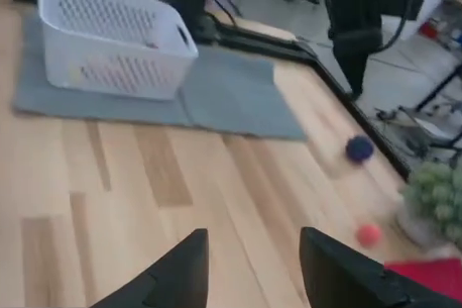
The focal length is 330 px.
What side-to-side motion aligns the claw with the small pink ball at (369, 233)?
right by 7.8 in

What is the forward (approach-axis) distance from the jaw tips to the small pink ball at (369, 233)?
approx. 12.5 in

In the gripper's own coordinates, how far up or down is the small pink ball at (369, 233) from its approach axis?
down by 6.9 in

